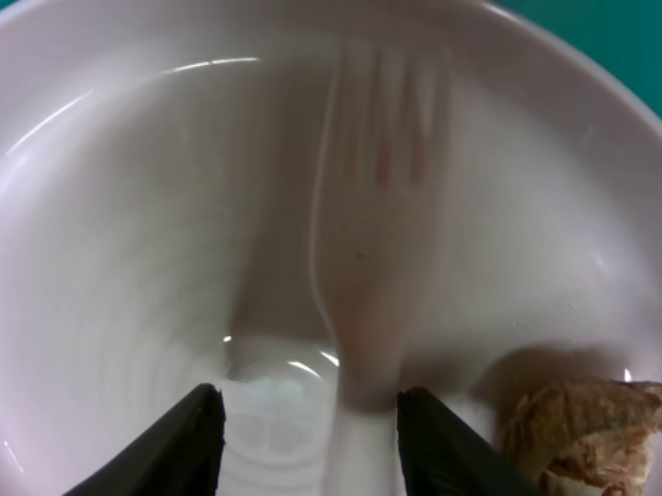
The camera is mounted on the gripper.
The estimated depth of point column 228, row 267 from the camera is 97mm.
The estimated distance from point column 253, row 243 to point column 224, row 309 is 17mm.
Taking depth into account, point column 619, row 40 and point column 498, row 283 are 48mm apart.
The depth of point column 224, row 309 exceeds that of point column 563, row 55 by 23mm.
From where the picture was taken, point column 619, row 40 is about 81mm away.
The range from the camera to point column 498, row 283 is 91mm.
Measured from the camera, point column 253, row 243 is 95mm away.
